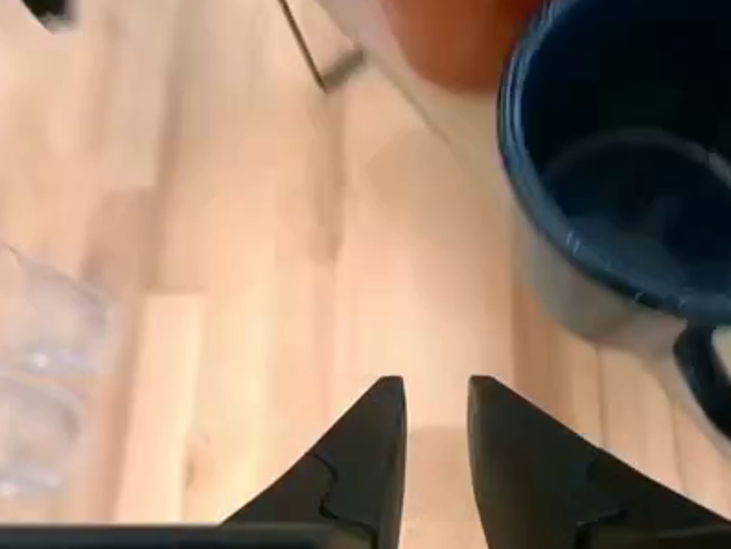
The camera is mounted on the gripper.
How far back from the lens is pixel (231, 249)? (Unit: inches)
16.2
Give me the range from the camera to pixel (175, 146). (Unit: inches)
17.4
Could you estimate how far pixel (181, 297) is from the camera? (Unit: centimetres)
40.8
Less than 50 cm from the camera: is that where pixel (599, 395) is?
yes
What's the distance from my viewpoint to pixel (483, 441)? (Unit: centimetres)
9.1
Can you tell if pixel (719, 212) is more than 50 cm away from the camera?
no
